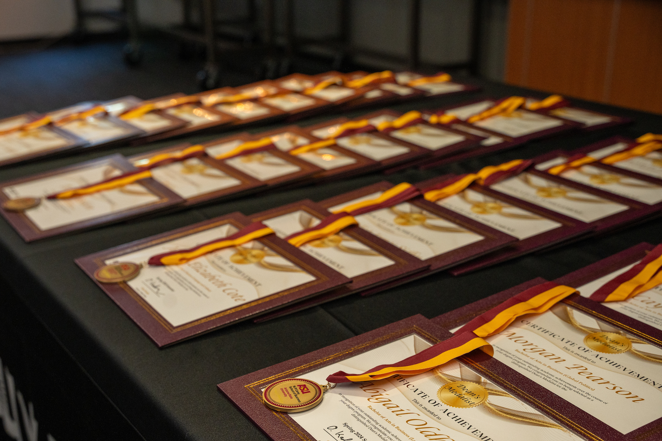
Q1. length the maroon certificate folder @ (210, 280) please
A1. 28.2 centimetres.

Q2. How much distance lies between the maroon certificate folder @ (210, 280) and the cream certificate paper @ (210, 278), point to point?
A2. 0.7 centimetres.

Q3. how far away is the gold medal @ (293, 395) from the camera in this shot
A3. 95.9 centimetres.

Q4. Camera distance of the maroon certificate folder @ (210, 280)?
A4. 115.7 centimetres.

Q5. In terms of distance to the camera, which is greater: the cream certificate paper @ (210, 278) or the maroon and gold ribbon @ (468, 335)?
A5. The cream certificate paper.

